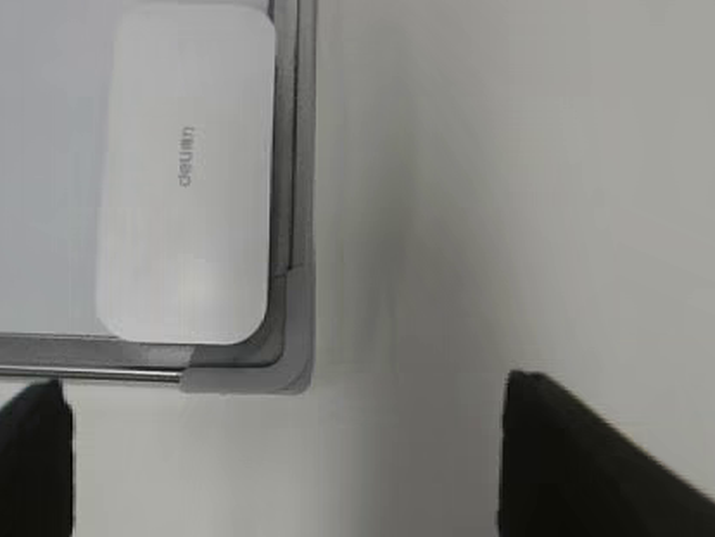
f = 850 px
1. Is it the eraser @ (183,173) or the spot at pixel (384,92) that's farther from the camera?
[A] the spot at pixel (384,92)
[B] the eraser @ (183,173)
A
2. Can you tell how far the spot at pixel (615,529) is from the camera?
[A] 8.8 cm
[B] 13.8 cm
A
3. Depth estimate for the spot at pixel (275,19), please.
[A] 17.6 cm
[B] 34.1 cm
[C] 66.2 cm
B
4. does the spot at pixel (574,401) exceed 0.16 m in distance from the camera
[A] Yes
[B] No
B
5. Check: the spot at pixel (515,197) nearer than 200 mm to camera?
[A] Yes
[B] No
B
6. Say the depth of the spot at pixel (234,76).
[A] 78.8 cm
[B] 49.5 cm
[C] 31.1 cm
C
